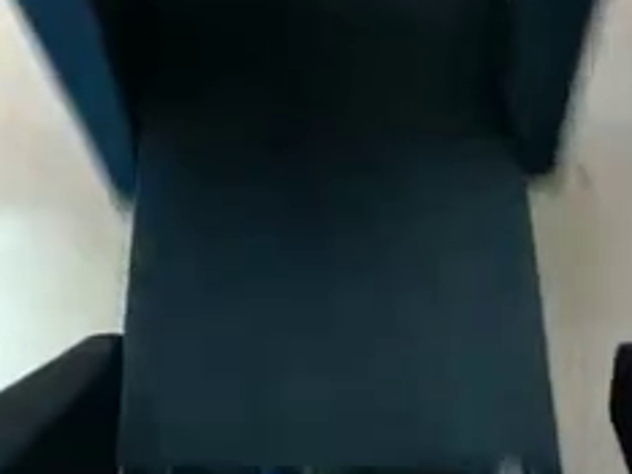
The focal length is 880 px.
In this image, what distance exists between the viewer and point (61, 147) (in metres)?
0.181

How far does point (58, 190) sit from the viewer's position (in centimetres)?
17.7

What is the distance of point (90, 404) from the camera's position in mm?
91

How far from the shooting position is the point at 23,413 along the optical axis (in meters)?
0.082

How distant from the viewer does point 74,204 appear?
0.175m

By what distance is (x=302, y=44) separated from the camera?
0.380ft

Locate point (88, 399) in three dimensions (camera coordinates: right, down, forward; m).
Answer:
(-0.024, 0.017, 0.090)

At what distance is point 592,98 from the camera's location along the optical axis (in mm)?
180

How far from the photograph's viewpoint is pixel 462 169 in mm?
109

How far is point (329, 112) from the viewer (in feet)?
0.369
